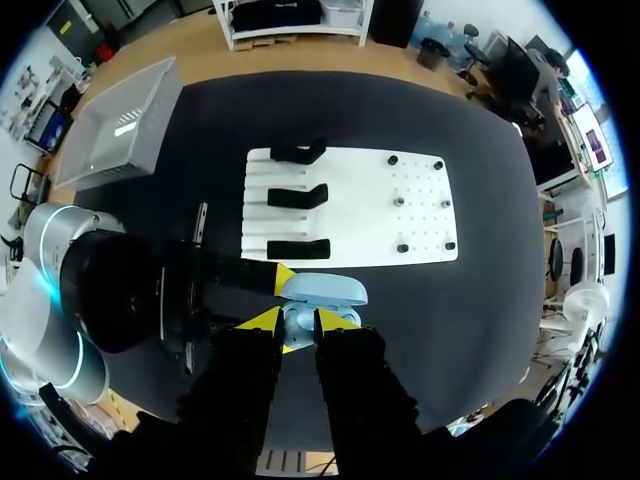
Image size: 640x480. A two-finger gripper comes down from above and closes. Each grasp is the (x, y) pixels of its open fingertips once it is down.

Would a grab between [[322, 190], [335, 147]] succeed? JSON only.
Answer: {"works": false, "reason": "slips"}

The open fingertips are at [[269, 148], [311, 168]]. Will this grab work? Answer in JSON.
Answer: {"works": false, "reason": "slips"}

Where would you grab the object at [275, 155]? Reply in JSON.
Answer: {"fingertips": [[296, 144], [299, 171]]}

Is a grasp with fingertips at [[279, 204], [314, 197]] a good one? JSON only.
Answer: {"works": false, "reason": "too_narrow"}

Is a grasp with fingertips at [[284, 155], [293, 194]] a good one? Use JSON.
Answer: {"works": false, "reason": "finger_hits_object"}

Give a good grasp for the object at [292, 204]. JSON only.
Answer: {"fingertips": [[296, 184], [298, 218]]}

